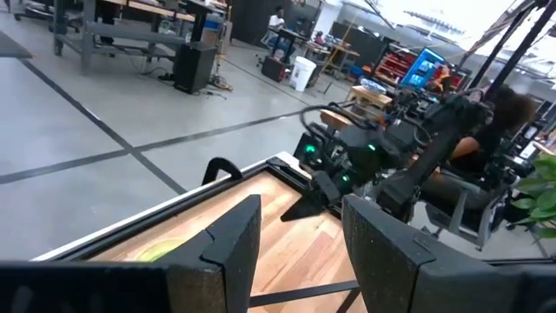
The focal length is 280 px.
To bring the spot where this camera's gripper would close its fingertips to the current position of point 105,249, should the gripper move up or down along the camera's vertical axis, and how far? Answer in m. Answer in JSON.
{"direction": "down", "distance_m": 0.129}

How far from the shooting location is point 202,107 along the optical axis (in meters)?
3.343

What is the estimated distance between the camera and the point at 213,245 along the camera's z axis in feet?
0.212

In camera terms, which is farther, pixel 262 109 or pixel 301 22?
pixel 301 22

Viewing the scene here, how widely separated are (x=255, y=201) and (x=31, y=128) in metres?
2.567

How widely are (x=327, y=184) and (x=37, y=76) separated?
3.256 meters

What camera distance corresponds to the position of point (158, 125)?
8.592ft

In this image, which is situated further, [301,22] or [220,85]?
[301,22]

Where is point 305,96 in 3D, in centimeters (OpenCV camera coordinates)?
(47.1, -115.2, 519.1)

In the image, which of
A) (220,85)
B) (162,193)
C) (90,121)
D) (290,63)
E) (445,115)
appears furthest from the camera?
(290,63)

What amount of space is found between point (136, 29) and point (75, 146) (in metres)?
1.907

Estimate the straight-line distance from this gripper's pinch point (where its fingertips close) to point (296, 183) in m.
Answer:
0.736

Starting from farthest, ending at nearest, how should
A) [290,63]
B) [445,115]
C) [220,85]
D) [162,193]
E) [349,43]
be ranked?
[290,63] → [349,43] → [220,85] → [162,193] → [445,115]

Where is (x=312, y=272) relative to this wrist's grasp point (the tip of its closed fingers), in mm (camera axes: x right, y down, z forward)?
(58, 219, 476)

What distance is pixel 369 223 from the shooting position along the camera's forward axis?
0.263ft

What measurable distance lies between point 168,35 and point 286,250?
143.71 inches

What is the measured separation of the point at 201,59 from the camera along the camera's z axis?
3.428 metres

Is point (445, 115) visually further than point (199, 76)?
No

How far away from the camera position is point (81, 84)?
9.046 feet

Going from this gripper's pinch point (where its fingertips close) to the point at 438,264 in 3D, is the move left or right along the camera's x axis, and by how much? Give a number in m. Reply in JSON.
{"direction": "right", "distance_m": 0.022}

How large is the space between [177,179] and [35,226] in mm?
850

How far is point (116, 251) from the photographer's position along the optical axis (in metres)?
0.464

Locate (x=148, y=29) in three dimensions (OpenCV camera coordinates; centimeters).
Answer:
(-162.8, -160.0, 344.7)

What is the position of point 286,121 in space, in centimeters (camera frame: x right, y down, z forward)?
(8.9, -51.8, 391.8)

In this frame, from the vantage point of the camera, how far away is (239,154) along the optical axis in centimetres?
271.2

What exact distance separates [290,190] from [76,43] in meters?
3.547

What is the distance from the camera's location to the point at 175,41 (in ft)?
11.147
